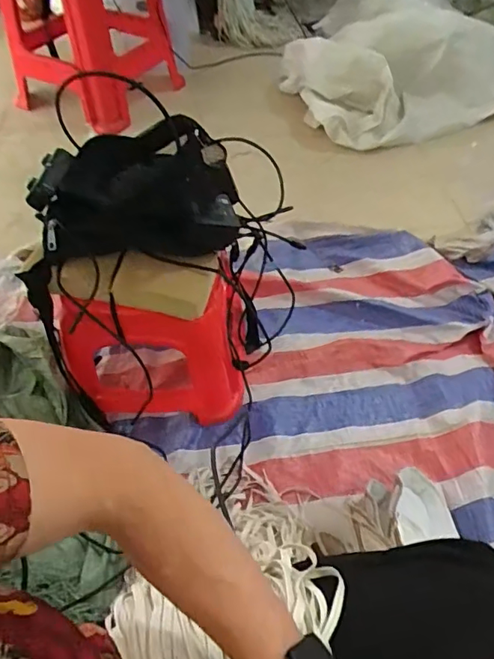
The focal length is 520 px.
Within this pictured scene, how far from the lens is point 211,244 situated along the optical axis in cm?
76.1

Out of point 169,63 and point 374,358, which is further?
point 169,63

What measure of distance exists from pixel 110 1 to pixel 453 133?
1.110 m

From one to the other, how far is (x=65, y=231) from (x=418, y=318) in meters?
0.667

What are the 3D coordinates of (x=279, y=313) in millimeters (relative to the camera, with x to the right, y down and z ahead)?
(64, -31, 1027)

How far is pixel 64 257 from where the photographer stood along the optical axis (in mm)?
749

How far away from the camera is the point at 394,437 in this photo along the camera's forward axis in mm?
883

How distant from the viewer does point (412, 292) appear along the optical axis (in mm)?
1069

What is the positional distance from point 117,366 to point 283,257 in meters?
0.421

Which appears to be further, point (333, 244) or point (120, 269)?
point (333, 244)

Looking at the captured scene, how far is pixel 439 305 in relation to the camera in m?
1.045

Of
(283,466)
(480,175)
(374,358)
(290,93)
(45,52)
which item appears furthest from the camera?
(290,93)

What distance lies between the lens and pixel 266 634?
0.312 metres

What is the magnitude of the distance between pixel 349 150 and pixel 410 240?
41.1cm

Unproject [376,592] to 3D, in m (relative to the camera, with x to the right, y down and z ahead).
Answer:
(0.111, 0.226, 0.450)

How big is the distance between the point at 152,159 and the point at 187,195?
0.091 m

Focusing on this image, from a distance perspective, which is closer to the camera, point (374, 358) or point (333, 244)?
point (374, 358)

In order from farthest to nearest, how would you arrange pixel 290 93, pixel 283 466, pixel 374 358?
pixel 290 93, pixel 374 358, pixel 283 466

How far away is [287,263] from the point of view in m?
1.148

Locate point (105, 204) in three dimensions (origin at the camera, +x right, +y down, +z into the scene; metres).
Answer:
(-0.192, -0.168, 0.709)

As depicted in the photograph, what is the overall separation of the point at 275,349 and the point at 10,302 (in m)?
0.524

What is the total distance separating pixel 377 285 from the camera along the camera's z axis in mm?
1088

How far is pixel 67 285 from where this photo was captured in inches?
28.90
